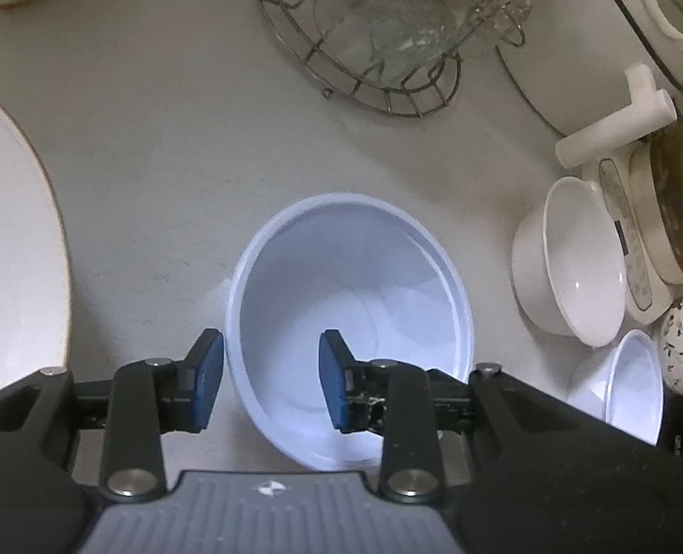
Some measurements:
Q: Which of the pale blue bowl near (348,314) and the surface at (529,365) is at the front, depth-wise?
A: the pale blue bowl near (348,314)
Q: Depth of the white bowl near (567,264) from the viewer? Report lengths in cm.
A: 35.2cm
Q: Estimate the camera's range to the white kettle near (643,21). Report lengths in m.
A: 0.262m
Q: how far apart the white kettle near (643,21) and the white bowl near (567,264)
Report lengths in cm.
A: 19.7cm
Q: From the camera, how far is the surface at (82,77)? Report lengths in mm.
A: 195mm
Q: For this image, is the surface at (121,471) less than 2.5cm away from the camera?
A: no
